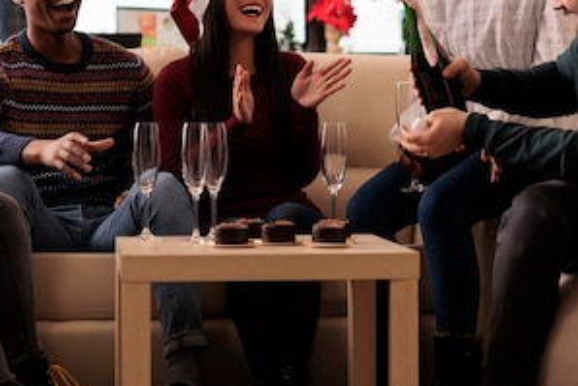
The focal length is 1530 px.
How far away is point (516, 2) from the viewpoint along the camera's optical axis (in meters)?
3.45

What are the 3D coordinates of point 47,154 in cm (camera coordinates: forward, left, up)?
(319, 50, 8)

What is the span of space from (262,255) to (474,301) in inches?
29.0

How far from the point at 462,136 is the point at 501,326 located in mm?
398

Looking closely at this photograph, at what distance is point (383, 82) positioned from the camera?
3.97 meters

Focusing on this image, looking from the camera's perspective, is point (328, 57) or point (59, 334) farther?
point (328, 57)

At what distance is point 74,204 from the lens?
137 inches

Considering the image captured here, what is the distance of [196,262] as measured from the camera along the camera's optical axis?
2.62 metres

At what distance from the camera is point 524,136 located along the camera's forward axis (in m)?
2.90

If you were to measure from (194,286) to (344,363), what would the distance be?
1.36 ft

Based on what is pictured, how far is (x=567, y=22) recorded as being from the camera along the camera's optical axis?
3409mm

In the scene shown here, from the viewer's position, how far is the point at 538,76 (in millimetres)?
3273

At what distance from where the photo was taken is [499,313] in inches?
120

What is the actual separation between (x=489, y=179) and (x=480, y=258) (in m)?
0.28

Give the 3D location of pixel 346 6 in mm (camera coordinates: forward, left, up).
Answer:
(8042, -300, 978)

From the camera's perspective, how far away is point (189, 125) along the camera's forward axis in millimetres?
2825

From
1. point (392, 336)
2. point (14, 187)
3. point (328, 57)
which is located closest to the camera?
point (392, 336)

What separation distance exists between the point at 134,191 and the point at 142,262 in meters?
0.56

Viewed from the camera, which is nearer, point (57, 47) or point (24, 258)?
point (24, 258)

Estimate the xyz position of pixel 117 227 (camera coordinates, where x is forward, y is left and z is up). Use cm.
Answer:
(328, 37, -7)

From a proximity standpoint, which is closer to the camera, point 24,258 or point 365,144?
point 24,258

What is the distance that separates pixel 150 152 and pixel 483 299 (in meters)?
0.98

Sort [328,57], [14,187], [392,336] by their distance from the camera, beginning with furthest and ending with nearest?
[328,57]
[14,187]
[392,336]
